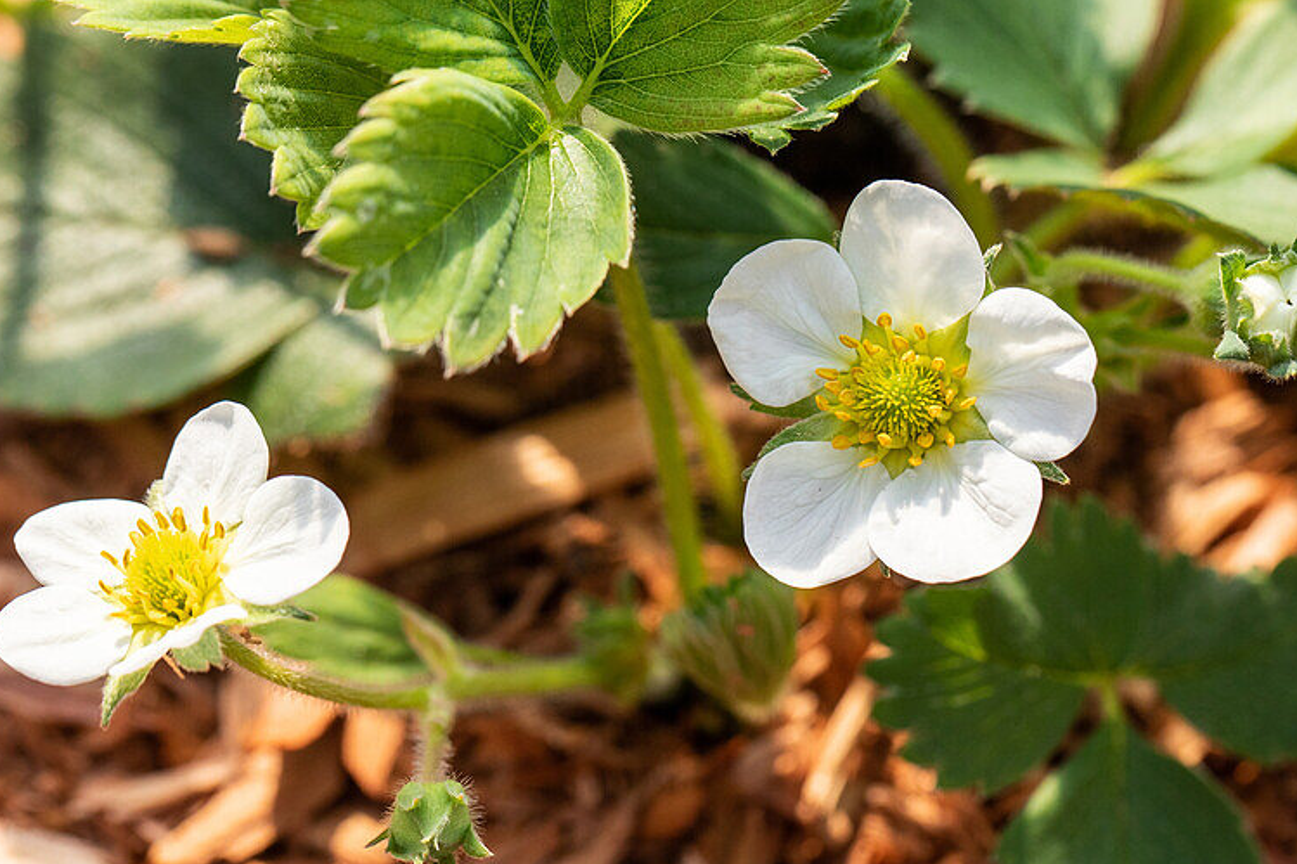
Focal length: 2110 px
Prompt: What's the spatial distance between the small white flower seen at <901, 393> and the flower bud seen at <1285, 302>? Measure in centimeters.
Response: About 2.7 cm.

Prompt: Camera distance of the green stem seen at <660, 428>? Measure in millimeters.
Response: 165 mm or so.

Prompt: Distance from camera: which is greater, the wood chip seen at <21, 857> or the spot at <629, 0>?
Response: It's the wood chip seen at <21, 857>.

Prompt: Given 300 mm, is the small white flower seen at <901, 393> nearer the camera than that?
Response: Yes.

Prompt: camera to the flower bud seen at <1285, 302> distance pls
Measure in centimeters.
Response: Around 14.0 cm.

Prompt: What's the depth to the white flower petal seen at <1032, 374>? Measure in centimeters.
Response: The depth is 14.3 cm.

